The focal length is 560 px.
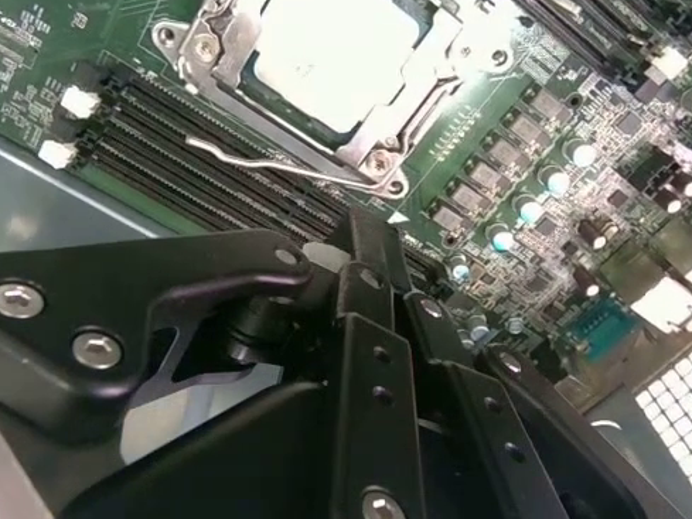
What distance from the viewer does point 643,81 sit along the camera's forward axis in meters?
0.18

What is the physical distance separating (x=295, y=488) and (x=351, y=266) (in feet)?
0.20

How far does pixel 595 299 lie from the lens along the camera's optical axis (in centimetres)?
24.2

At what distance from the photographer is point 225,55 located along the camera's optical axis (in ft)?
0.59

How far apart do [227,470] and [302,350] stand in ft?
0.15

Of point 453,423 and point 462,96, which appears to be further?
point 462,96

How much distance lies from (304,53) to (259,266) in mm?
102

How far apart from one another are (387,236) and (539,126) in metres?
0.08

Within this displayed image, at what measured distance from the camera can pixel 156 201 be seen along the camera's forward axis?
0.21m

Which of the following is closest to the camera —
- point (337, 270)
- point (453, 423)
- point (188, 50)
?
point (453, 423)

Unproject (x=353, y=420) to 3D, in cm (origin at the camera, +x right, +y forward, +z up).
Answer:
(0.1, 7.5, -2.2)

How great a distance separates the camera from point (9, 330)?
0.214 ft

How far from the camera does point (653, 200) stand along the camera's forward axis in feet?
0.71

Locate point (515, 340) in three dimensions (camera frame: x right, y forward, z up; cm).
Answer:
(7.6, 25.3, -3.6)

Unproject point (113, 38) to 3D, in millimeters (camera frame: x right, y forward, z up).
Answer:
(-77, 183, 73)

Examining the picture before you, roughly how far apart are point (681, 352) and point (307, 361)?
0.562 ft

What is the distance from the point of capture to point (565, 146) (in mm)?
208

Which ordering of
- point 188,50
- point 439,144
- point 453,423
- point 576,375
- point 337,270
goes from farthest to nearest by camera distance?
1. point 576,375
2. point 439,144
3. point 188,50
4. point 337,270
5. point 453,423

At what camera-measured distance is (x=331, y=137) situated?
0.20 meters

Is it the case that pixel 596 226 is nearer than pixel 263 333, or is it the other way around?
pixel 263 333

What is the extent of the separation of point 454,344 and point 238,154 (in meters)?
0.12

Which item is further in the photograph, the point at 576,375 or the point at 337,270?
the point at 576,375

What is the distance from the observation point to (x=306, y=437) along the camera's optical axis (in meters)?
0.08
